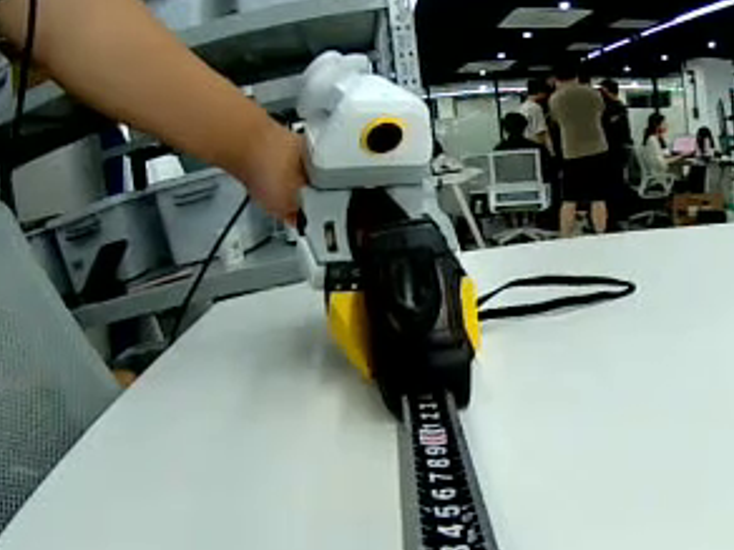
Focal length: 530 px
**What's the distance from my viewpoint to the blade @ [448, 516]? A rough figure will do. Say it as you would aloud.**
fourteen centimetres

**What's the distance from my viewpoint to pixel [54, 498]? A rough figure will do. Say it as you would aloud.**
twenty-two centimetres

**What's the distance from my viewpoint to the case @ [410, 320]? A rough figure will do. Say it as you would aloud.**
twenty-three centimetres

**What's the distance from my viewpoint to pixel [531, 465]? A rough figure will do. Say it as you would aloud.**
eighteen centimetres

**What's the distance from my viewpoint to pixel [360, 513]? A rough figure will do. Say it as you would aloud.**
seventeen centimetres

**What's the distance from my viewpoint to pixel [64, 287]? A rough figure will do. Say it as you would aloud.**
one hundred forty centimetres

